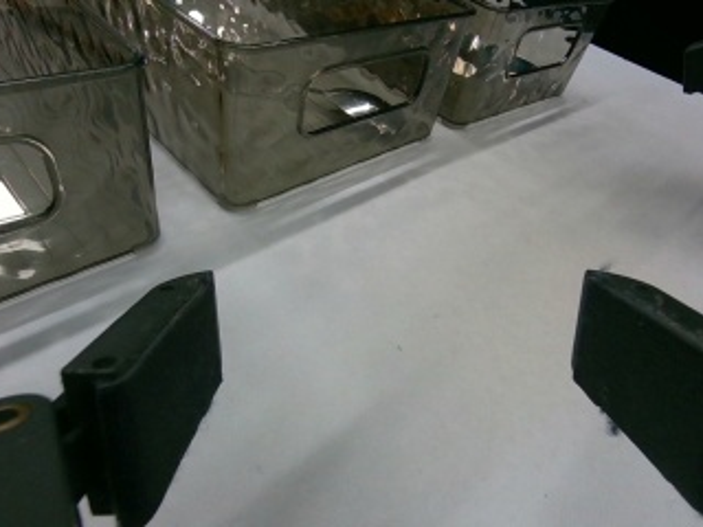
How far does the camera sit from the spot at (225, 45) in mm?
About 167 mm
The spot at (598, 297) and the spot at (121, 220): which of them is farther from the lens?
The spot at (121, 220)
How far away from the viewer does the spot at (293, 369) sit in mm?
About 169 mm
Which is closest to the camera between the spot at (288, 45) and the spot at (425, 207)?
The spot at (288, 45)
What's the distance from my viewpoint to the spot at (42, 290) in mm?
About 173 mm
How far is the spot at (288, 45) from the spot at (425, 207) in mm?
About 108 mm
